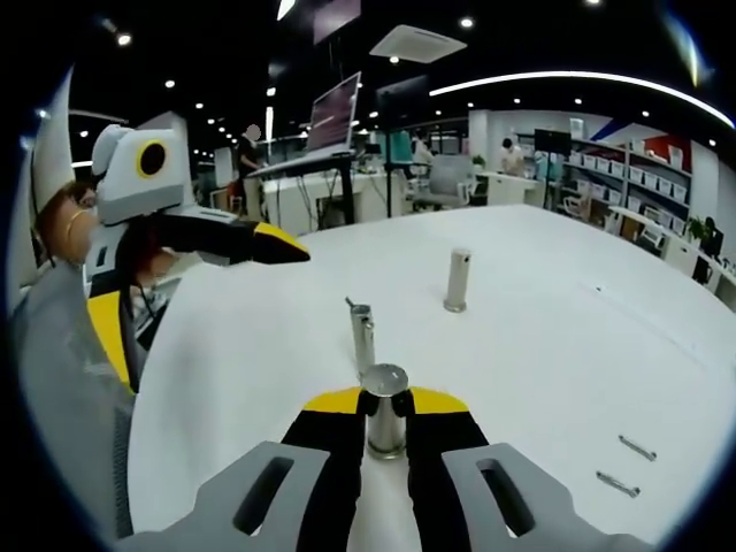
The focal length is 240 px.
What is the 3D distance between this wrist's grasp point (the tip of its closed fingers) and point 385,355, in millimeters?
71

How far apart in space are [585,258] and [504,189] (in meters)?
3.100

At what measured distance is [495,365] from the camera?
0.177m

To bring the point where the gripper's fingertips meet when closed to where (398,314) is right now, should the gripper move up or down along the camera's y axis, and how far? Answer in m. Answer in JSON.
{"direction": "up", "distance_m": 0.028}

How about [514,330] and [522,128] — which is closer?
[514,330]

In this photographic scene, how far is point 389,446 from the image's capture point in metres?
0.118

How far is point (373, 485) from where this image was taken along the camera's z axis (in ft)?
0.328

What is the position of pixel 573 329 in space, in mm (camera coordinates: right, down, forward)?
(210, 53, 200)

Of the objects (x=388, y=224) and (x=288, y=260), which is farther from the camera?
(x=388, y=224)

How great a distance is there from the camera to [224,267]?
1.239ft

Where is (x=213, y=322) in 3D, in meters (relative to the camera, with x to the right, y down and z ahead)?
(-0.197, 0.049, 0.236)

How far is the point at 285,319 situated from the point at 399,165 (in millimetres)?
1774

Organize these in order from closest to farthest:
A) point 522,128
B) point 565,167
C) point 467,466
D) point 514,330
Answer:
1. point 467,466
2. point 514,330
3. point 565,167
4. point 522,128

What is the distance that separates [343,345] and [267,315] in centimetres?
10.3

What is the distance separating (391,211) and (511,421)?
2117mm

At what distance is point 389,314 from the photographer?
248mm

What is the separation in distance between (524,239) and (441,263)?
0.258 metres

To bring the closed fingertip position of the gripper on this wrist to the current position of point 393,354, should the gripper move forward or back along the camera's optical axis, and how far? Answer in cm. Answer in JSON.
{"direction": "forward", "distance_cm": 7.1}

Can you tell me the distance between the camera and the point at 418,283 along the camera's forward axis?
0.996ft

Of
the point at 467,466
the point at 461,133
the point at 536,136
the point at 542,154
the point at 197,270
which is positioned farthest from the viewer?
the point at 461,133

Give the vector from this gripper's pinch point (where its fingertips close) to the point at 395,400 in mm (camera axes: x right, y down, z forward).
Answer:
(3, -8, -26)

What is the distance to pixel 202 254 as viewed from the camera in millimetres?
156

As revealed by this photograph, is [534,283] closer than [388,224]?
Yes

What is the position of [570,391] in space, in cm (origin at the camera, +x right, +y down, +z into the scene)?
(15.3, 8.9, 13.6)

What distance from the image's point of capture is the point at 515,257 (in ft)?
1.231

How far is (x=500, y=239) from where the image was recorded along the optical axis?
456 mm

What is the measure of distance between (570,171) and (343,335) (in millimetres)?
5474
